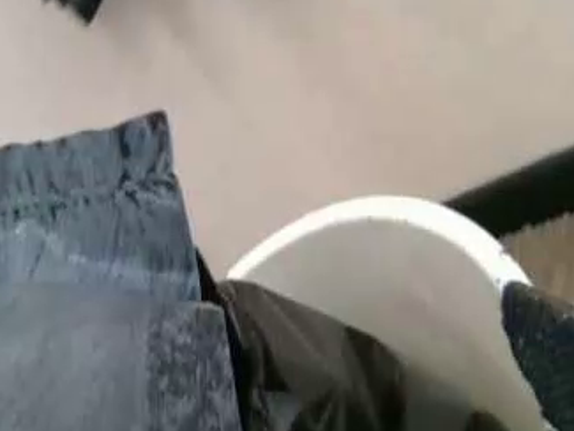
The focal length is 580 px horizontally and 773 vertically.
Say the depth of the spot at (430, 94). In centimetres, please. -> The spot at (430, 94) sits about 56.2 centimetres away.
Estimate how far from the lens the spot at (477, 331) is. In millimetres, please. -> It's 307 millimetres away.
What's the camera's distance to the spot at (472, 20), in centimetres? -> The camera is 51.9 centimetres from the spot at (472, 20).
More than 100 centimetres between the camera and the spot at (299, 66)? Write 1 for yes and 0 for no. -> 0
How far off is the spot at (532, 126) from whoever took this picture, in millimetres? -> Around 566 millimetres.
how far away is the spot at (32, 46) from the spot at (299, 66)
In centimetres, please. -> Roughly 28.9 centimetres in a straight line.
